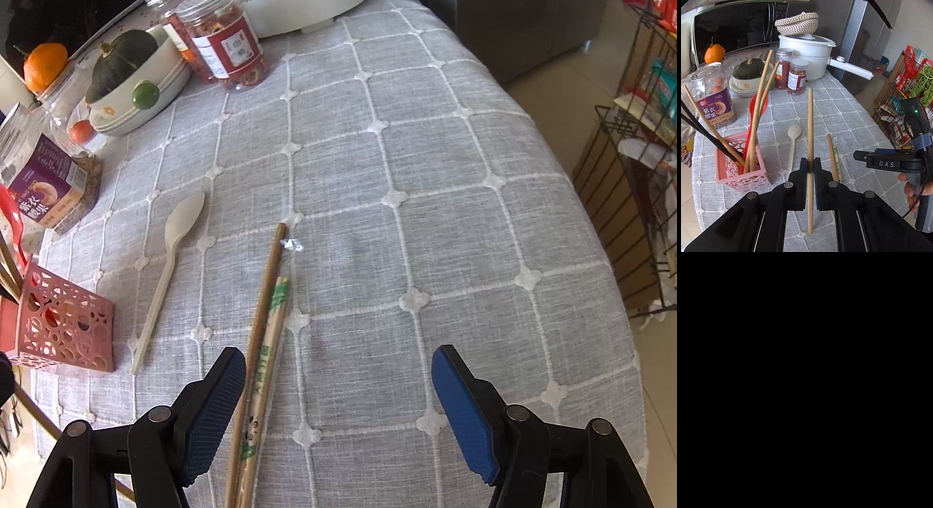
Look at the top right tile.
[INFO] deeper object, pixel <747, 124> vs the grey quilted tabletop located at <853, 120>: The grey quilted tabletop located at <853, 120>
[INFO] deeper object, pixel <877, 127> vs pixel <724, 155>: Pixel <877, 127>
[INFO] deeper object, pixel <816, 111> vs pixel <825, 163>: Pixel <816, 111>
